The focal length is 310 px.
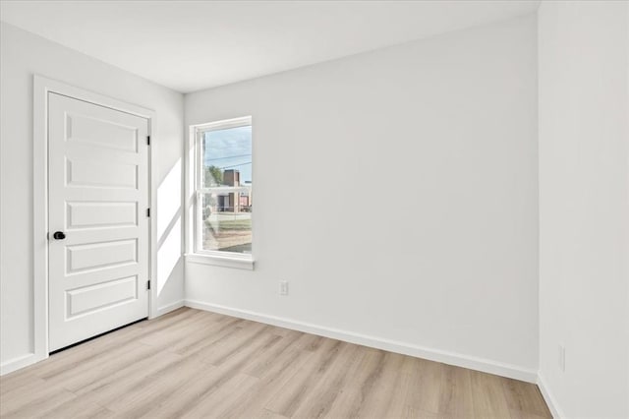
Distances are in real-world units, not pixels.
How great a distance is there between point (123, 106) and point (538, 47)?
3.37 meters

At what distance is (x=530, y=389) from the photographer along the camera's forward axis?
1.96 meters

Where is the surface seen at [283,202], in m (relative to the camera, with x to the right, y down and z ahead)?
(-0.30, -0.07, 2.94)

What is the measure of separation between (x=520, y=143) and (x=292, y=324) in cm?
235

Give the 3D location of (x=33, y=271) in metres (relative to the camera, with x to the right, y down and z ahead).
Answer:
(-2.11, 0.47, 2.31)

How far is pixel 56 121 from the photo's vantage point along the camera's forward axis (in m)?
2.43

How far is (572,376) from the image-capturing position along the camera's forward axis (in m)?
1.49

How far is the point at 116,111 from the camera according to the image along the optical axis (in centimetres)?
285

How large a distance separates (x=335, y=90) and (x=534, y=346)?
240 centimetres

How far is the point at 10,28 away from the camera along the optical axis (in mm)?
2180

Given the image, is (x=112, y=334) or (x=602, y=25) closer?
(x=602, y=25)

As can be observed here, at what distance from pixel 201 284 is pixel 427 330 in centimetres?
238

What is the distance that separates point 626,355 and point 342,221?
1859mm

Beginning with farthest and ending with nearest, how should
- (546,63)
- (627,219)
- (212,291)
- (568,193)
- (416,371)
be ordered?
(212,291), (416,371), (546,63), (568,193), (627,219)

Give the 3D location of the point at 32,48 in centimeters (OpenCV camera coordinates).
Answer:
(-210, -120, 230)

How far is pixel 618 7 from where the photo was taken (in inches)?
42.2

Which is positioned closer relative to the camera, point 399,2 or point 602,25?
point 602,25

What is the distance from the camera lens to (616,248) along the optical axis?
1103mm

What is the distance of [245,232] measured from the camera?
129 inches

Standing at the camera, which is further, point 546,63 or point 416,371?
point 416,371

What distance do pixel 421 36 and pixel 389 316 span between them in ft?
7.17

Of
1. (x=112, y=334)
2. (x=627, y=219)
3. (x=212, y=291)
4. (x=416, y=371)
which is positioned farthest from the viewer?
(x=212, y=291)

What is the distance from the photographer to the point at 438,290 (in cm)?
232
